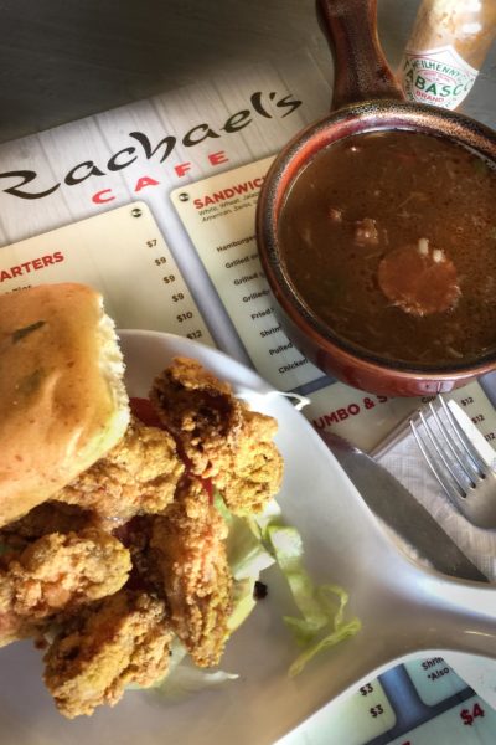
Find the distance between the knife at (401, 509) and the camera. 17.2 in
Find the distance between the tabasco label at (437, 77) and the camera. 19.5 in
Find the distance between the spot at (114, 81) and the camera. 22.0 in
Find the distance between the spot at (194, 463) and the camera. 15.7 in
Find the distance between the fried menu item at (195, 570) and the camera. 15.3 in
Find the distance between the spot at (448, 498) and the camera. 17.5 in
